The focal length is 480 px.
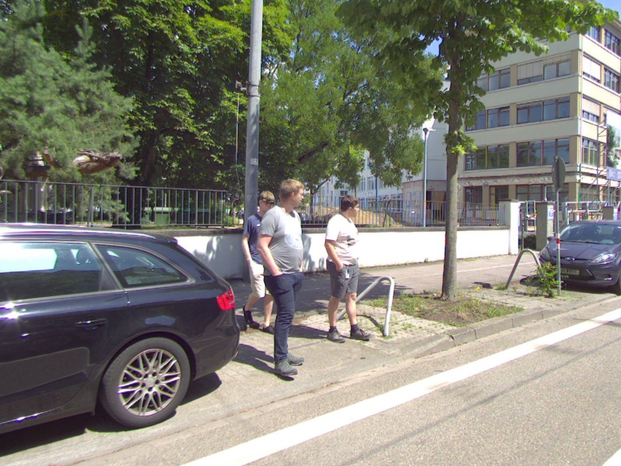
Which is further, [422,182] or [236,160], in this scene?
[422,182]

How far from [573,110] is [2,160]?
46.6 m

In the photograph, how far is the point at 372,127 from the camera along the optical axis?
82.8 feet

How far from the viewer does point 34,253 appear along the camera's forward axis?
3289mm

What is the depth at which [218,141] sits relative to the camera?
19.1m

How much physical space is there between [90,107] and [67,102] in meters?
0.90

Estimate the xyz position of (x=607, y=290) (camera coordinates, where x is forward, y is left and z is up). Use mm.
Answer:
(9982, -6105, -1132)

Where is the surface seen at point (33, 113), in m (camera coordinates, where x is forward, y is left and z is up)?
(11.10, 6.47, 2.69)

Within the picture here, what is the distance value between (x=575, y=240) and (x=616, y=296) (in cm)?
163

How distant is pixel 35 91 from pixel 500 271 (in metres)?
11.8

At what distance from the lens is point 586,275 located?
10.0 m

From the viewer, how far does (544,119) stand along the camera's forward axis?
151 feet

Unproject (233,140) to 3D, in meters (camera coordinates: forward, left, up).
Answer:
(20.90, 3.38, 3.91)

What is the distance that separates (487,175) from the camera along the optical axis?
51.0 metres

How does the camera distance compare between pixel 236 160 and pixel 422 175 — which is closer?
pixel 236 160

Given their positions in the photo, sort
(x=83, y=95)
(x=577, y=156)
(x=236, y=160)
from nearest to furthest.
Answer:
(x=83, y=95)
(x=236, y=160)
(x=577, y=156)

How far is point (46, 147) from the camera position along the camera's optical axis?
8.96 meters

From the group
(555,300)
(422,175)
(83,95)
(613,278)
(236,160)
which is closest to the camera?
(555,300)

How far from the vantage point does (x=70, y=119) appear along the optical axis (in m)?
12.2

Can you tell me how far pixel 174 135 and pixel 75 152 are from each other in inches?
381

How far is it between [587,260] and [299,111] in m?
10.6

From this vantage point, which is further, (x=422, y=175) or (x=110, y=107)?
(x=422, y=175)

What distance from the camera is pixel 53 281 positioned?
4559 millimetres
